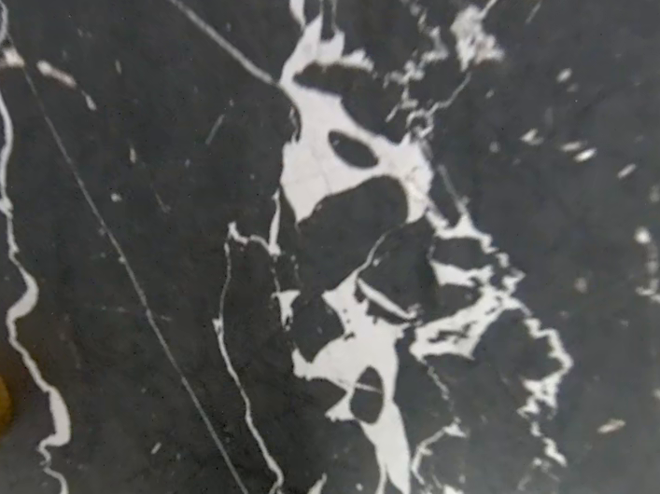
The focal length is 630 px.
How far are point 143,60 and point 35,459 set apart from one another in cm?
7.2

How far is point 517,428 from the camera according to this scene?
12.0 centimetres

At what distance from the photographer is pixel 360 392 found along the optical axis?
0.117 m

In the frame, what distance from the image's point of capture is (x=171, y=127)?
0.368ft

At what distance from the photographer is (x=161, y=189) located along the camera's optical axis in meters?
0.112

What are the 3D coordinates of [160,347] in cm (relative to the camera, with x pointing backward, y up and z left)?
(-11.2, -1.8, 3.2)

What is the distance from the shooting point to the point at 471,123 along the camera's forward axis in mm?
119

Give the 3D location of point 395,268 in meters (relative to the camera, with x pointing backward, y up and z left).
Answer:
(-0.117, -0.004, -0.011)

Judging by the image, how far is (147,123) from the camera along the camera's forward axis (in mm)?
112

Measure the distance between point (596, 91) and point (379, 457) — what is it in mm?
74

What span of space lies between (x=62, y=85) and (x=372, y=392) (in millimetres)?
77

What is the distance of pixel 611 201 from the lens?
0.399 feet

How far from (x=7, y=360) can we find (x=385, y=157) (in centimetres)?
7.8

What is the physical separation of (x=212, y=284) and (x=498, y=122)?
0.059 m

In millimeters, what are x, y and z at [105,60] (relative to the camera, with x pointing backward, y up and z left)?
(-111, 31, 41)

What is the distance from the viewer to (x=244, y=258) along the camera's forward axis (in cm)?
11.4

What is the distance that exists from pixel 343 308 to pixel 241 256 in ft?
0.068

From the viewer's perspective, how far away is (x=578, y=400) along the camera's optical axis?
0.399ft
